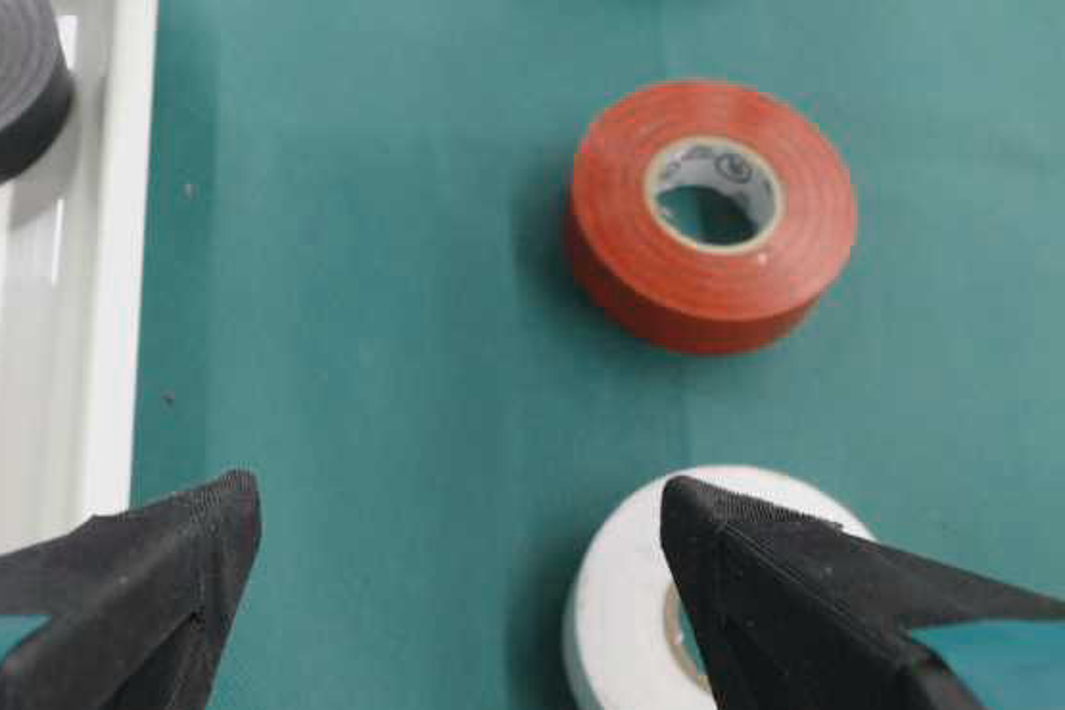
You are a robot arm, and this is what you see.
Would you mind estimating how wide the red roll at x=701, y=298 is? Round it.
7 cm wide.
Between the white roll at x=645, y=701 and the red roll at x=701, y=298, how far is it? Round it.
I get 10 cm.
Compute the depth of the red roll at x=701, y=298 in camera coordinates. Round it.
Depth: 30 cm.
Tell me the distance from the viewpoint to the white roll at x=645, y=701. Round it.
Maybe 26 cm.
